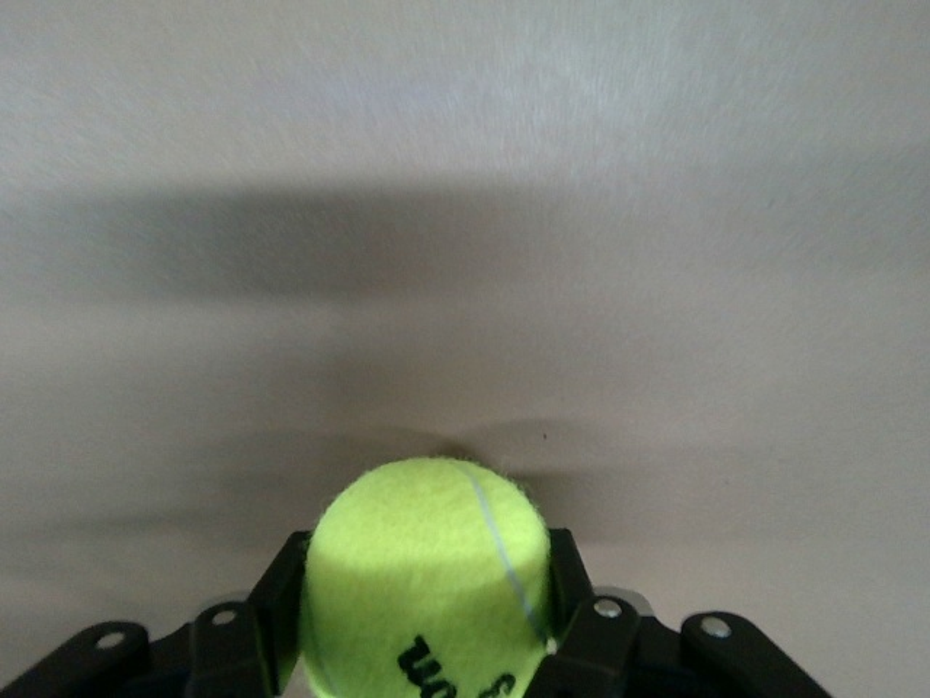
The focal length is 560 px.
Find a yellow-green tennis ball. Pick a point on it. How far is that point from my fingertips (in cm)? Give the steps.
Where the fingertips would meet: at (431, 556), depth ≈ 16.4 cm
Yellow-green tennis ball: at (427, 585), depth ≈ 12.2 cm
Forward = object depth - fingertip depth = 12.2 - 16.4 = -4.2 cm
Right of the fingertips ≈ 0.2 cm
Down from the fingertips ≈ -0.9 cm
Straight-line distance = √(forward² + right² + down²) = √((-4.2)² + 0.2² + (-0.9)²) = 4.3 cm
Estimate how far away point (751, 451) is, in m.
0.173
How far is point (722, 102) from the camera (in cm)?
14.3
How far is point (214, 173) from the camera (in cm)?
14.7
